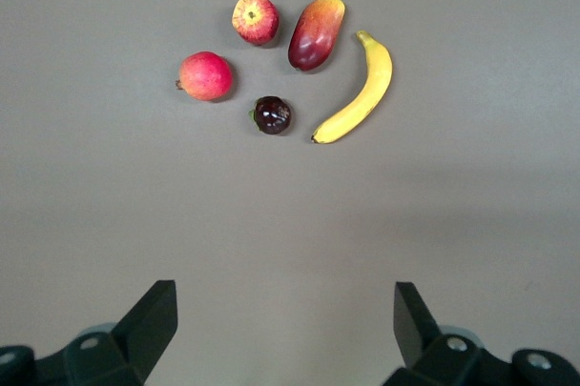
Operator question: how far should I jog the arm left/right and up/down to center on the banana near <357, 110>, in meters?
Move 0.09 meters right and 0.11 meters up.
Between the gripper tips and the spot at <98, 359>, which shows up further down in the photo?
In the photo, the spot at <98, 359> appears further down.
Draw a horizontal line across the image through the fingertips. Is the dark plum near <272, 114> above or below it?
In the image, the dark plum near <272, 114> is above the fingertips.
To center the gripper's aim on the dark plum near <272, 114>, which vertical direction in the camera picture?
Up.
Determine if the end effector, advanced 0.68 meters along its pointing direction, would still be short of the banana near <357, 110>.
No
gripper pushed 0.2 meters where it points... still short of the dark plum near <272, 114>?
Yes
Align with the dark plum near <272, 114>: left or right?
Easy: left.
